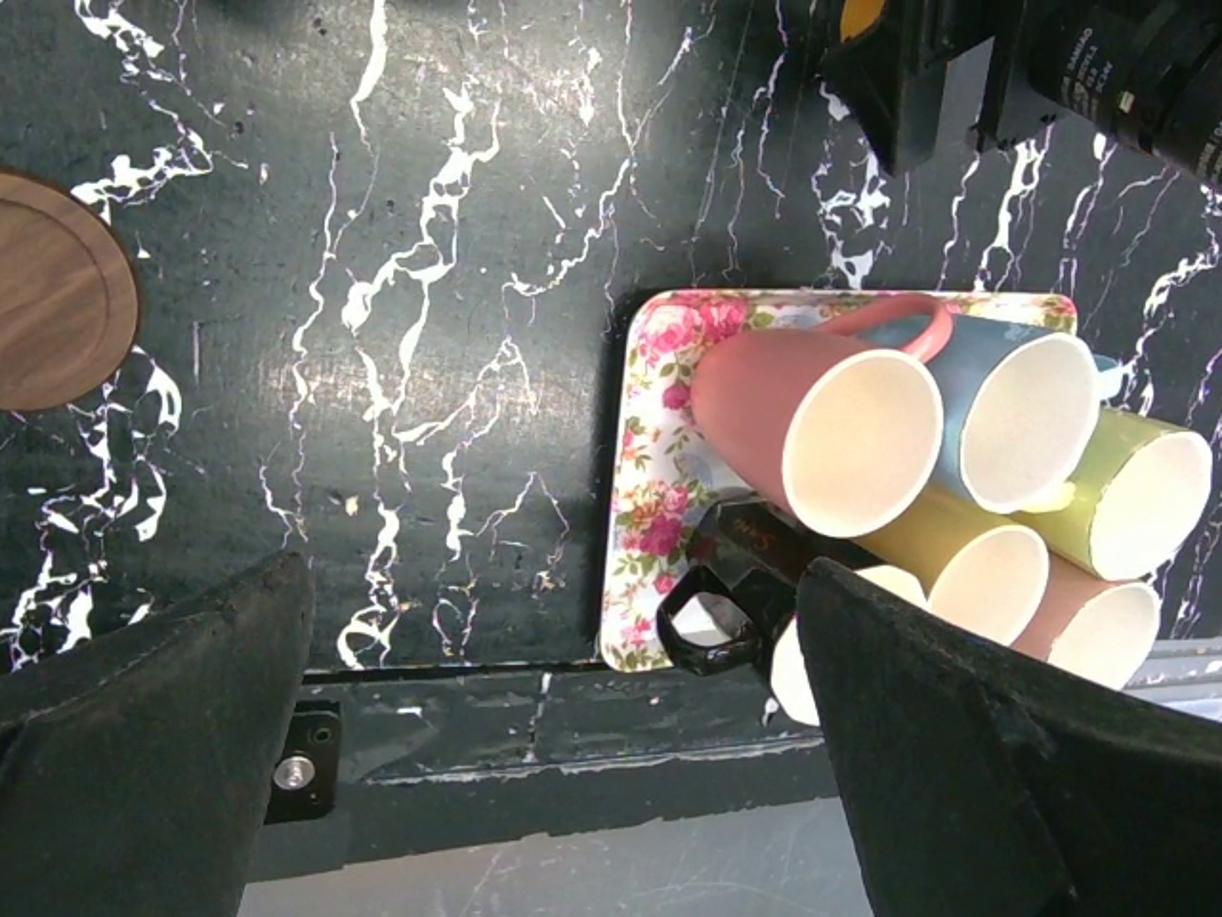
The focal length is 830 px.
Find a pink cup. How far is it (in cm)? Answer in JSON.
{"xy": [820, 415], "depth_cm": 33.8}
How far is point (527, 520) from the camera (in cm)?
42.7
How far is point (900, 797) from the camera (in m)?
0.104
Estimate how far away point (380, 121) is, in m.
0.335
